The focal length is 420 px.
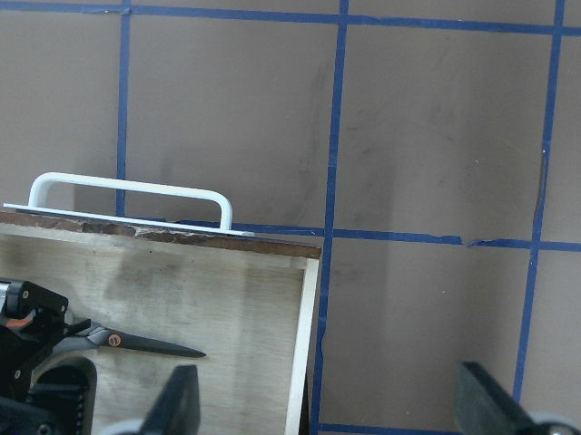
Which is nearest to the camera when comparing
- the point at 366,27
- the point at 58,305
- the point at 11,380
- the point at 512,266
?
the point at 11,380

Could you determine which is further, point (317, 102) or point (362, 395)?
point (362, 395)

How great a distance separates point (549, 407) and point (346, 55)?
48.4cm

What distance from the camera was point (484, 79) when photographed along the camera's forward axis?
18.29 inches

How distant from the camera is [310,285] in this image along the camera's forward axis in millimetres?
332

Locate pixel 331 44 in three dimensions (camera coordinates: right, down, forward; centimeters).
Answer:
(4.4, -19.2, 46.3)

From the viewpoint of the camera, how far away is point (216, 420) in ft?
1.242

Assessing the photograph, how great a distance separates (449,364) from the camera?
50.5 cm

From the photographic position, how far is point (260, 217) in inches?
19.20

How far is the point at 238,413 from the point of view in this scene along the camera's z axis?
379 mm

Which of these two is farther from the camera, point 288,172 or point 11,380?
point 288,172

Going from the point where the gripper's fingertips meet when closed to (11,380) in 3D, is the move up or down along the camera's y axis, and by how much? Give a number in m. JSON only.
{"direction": "down", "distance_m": 0.043}

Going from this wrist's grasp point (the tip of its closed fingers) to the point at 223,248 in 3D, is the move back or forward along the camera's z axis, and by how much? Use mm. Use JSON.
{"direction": "forward", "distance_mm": 152}

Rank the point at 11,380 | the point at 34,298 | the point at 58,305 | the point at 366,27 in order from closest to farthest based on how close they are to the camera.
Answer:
1. the point at 11,380
2. the point at 34,298
3. the point at 58,305
4. the point at 366,27

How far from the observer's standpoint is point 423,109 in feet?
1.541

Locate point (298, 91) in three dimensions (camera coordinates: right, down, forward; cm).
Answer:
(0.7, -14.2, 47.0)

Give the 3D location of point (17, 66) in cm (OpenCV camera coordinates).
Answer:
(-30.8, -17.2, 47.1)

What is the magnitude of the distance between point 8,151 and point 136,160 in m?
0.149

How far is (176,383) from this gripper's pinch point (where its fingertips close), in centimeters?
5.7

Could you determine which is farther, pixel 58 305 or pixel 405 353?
pixel 405 353

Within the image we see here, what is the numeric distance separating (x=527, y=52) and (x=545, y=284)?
26.4cm

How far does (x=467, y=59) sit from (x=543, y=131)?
11.9cm

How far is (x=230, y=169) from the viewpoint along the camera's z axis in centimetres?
48.2

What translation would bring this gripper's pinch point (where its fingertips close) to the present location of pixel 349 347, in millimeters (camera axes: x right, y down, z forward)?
(58, 96, 344)

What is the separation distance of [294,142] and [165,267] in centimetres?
20.1

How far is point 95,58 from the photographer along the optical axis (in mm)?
469

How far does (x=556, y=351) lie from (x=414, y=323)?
174 millimetres
